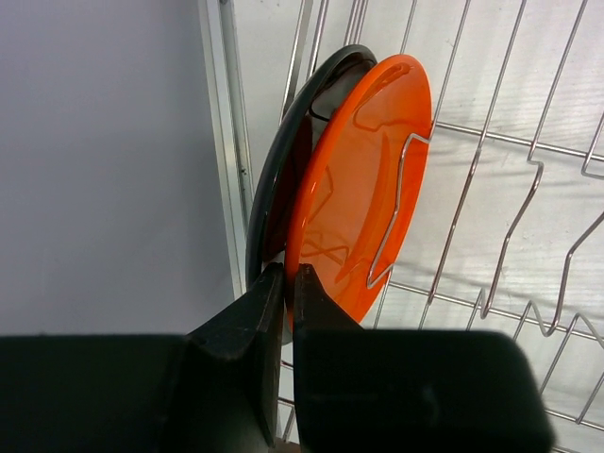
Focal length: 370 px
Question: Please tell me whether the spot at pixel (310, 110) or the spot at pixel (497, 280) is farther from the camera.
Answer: The spot at pixel (497, 280)

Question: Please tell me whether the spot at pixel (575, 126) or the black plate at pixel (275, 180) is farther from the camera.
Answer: The spot at pixel (575, 126)

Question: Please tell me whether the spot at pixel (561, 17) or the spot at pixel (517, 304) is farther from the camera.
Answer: The spot at pixel (517, 304)

